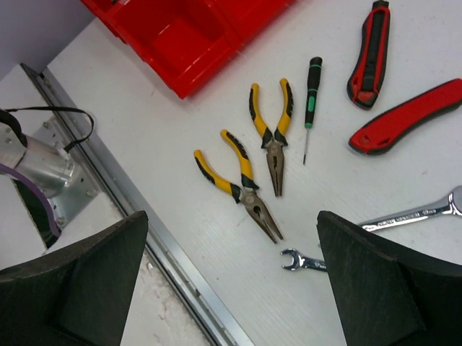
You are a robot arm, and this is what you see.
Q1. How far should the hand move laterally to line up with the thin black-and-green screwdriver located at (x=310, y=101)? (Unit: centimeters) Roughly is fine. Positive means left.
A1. -10

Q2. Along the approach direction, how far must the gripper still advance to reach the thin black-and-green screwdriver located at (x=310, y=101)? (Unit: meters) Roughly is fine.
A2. 0.23

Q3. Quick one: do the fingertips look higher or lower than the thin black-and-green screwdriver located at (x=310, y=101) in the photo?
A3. lower

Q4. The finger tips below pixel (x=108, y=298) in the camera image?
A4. no

